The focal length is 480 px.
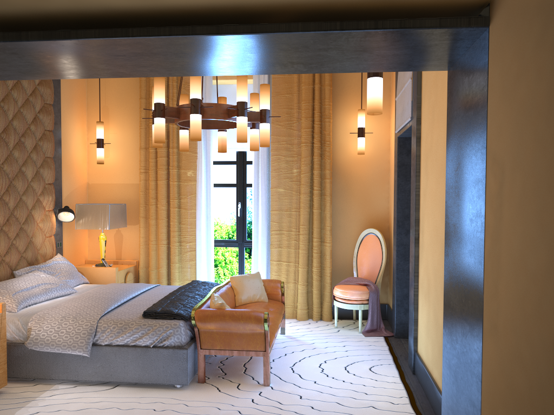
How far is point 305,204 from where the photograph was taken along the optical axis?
228 inches

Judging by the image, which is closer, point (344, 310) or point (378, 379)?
point (378, 379)

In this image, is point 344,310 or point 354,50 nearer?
point 354,50

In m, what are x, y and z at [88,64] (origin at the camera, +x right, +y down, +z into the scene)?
(-0.85, -0.70, 2.18)

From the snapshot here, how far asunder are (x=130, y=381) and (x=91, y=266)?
269 cm

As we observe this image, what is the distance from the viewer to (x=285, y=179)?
232 inches

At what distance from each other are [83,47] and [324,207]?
164 inches

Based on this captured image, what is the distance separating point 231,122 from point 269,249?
81.9 inches

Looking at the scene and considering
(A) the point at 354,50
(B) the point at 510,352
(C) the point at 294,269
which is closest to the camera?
(B) the point at 510,352

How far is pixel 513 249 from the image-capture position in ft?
4.79

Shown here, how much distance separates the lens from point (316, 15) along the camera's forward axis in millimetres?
1826

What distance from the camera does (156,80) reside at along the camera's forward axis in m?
3.84

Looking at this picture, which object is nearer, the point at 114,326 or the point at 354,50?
the point at 354,50

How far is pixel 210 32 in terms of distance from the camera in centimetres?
179

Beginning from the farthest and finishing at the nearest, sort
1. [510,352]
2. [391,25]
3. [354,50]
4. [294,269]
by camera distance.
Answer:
[294,269]
[354,50]
[391,25]
[510,352]

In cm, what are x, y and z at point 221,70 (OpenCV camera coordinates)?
(-27, -70, 228)

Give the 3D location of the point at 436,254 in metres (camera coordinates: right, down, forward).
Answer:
(1.14, 0.26, 3.42)

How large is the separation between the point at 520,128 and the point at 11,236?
465cm

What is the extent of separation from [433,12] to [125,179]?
5149 millimetres

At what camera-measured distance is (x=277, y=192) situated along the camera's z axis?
5.90 metres

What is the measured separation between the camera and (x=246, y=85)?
3789 millimetres

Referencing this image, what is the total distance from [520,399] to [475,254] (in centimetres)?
58

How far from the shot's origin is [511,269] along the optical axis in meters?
1.48
